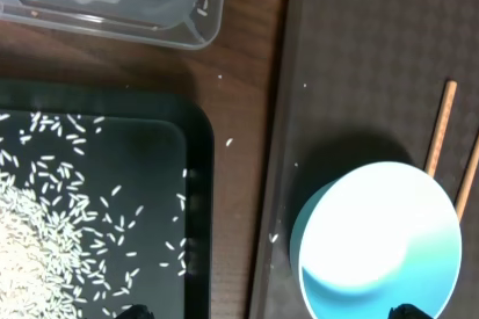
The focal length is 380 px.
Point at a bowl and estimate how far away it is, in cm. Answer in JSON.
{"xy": [376, 241], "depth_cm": 28.1}
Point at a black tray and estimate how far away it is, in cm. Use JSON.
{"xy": [152, 143], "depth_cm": 23.1}
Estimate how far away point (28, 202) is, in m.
0.21
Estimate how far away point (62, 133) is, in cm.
21.5
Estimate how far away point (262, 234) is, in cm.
25.6
